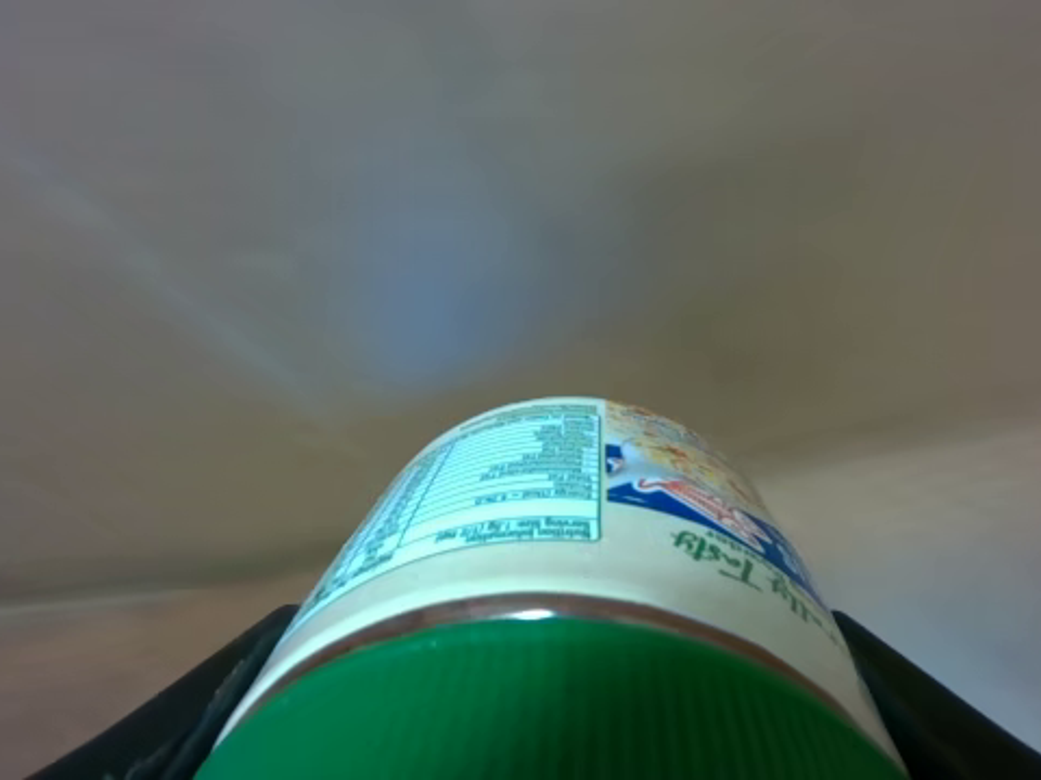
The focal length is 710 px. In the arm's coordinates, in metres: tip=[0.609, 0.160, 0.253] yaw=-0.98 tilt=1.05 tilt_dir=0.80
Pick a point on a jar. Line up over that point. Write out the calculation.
Jar: at (562, 625)
Going straight down, the gripper lands at: (567, 645)
Gap right in the image ≈ 0.012 m
Gap up in the image ≈ -0.007 m, after correcting for the viewing angle (in raw pixels, the point is above the landing spot)
Image right, in the arm's axes = (cos(yaw), sin(yaw)) = (cos(-0.98), sin(-0.98)) = (0.557, -0.830)
Image up, in the arm's axes = (-sin(yaw), cos(yaw)) = (0.830, 0.557)
Move = gap right × image right + gap up × image up = 0.012 × (0.557, -0.830) + (-0.007) × (0.830, 0.557) = (0.001, -0.014) m
Target = tip + move = (0.609, 0.160) + (0.001, -0.014) = (0.610, 0.146) m
Length of the move = √(0.001² + (-0.014)²) = 0.014 m
Lined up before moving (within 0.02 m)? 0.014 < 0.02, so yes
